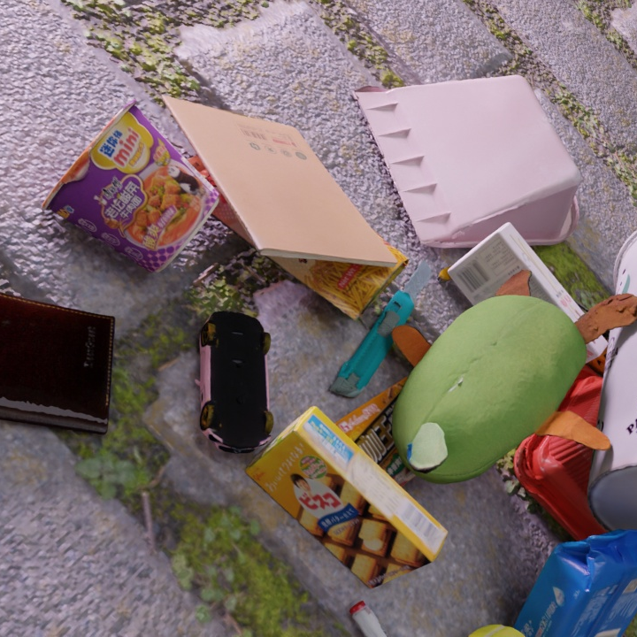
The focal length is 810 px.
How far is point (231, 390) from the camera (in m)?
0.616
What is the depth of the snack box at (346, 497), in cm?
60.9
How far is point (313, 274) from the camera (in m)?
0.710
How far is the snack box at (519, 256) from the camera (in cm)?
81.0
